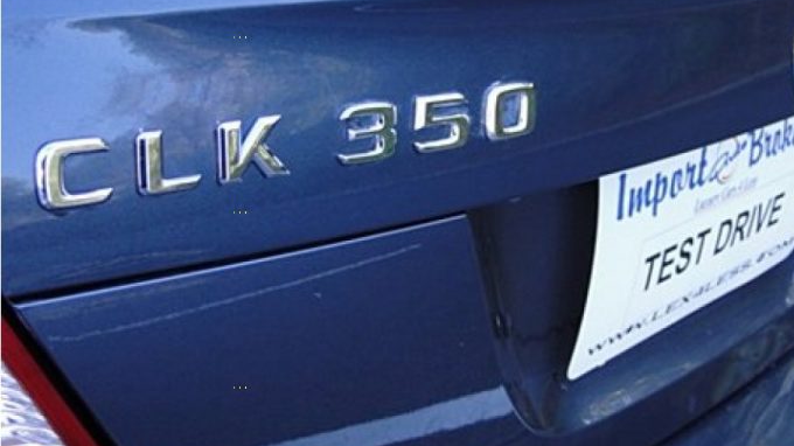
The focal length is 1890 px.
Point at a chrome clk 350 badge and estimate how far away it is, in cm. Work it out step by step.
Location: (252, 145)
Endpoints: (35, 180), (533, 106)
Size in the image = sqrt((533 - 35)**2 + (180 - 106)**2) = 503 px
True size ~ 23.9 cm
Distance = focal length * true size / size in the image = 1890 * 23.9 / 503 = 89.8 cm
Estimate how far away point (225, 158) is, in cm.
87.0
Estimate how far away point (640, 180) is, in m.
1.038
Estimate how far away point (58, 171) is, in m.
0.837
